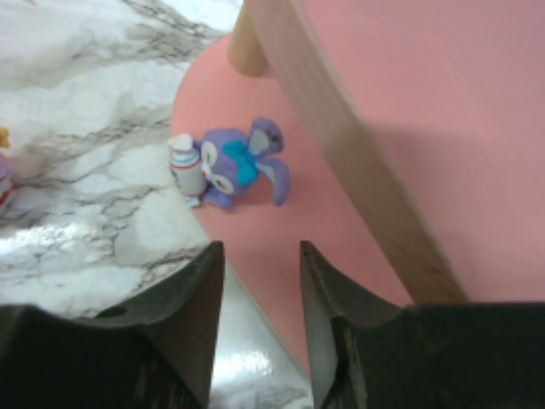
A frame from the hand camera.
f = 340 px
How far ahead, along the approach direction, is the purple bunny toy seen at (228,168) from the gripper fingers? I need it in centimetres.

3.7

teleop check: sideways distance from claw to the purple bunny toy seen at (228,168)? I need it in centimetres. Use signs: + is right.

-1.6

